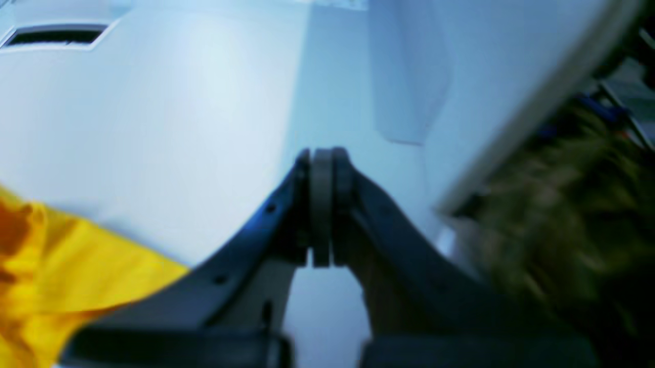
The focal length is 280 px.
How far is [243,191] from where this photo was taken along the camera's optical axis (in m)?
0.302

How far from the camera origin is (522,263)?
10.63 inches

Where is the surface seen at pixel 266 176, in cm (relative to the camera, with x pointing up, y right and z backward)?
(0.9, -6.9, -31.6)

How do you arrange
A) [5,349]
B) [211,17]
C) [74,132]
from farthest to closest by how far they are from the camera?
[211,17] > [74,132] > [5,349]

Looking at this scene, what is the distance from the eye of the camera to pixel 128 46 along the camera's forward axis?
412 millimetres

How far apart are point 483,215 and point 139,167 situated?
0.378 metres

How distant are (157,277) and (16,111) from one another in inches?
11.43

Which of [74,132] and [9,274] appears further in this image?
[74,132]

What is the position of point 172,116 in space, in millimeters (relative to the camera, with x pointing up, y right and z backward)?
(85, -195, -349)

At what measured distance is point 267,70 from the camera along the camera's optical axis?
0.418 m

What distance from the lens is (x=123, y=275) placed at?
24.3cm

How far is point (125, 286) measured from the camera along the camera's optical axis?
0.781 ft

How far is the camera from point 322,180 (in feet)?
0.309

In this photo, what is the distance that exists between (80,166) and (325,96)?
11.82 inches

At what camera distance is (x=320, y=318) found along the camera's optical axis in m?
0.242

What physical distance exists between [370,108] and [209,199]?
246mm

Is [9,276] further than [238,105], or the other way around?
[238,105]

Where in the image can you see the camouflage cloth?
(562, 214)
